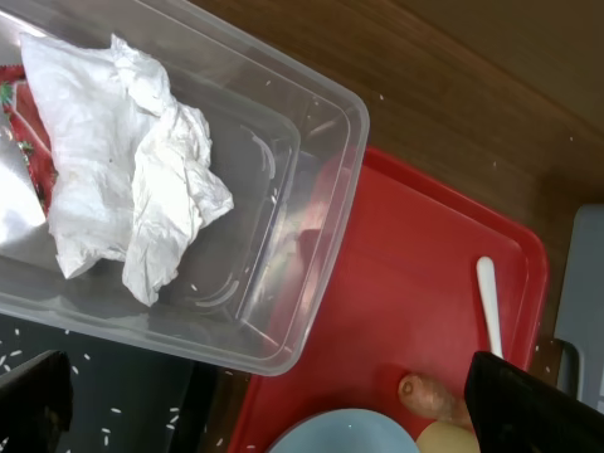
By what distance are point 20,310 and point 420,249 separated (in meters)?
0.34

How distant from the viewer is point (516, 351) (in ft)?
1.51

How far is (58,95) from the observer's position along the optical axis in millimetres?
260

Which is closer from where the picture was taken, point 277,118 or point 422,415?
point 277,118

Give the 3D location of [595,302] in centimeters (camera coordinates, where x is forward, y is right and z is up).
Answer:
(46.5, 31.9, -8.3)

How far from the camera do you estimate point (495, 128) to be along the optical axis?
18.10 inches

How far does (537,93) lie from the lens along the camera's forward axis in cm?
48.9

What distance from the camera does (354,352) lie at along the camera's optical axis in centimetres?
37.7

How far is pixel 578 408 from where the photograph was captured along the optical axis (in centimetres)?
7.0

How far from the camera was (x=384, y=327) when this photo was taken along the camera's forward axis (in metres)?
0.39

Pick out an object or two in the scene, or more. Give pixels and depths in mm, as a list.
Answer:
- crumpled napkin (139,176): 278 mm
- red-and-white wrapper (25,120): 255 mm

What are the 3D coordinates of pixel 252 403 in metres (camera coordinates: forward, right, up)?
(0.334, -0.041, -0.146)

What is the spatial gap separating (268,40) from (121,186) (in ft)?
0.60

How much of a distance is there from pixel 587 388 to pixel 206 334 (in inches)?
16.16

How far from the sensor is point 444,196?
42.1cm

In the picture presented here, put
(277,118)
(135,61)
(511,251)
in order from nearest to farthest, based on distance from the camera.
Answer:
(135,61), (277,118), (511,251)

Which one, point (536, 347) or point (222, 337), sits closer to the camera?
point (222, 337)

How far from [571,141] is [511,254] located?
17.0cm
